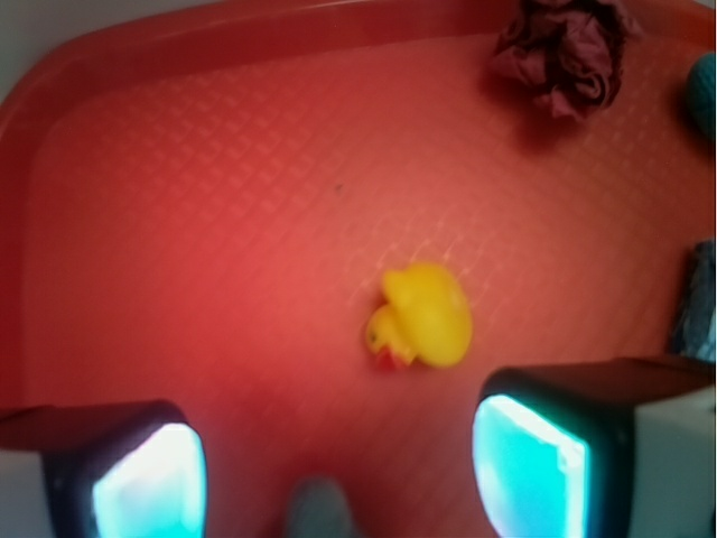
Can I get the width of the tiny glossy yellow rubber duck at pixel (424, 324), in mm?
28

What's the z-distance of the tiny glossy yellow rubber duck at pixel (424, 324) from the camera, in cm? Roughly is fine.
10

